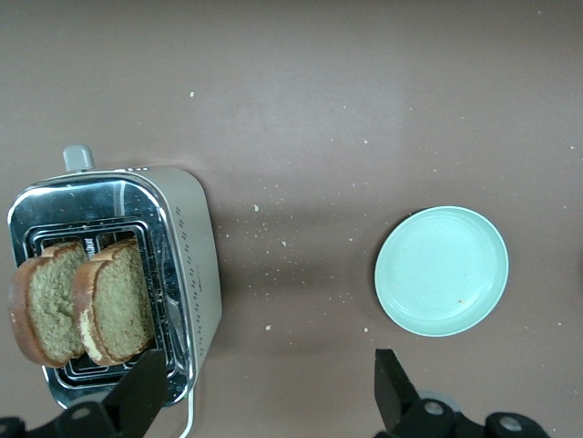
Question: Should the toaster go left or right, in this view, to end up in line with the gripper? Answer in JSON.
Answer: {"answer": "right"}

Question: In this image, would the crumb-dotted blue plate near x=442, y=264 be right or left of the toast slice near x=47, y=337? Answer in JSON.
Answer: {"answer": "right"}

Question: Would the gripper's fingertips be past the crumb-dotted blue plate near x=442, y=264 after a 51cm push forward? Answer in JSON.
Answer: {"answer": true}

Question: Camera-relative depth: does the toaster move closer or farther to get to the crumb-dotted blue plate near x=442, y=264? Answer in JSON.
Answer: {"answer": "farther"}

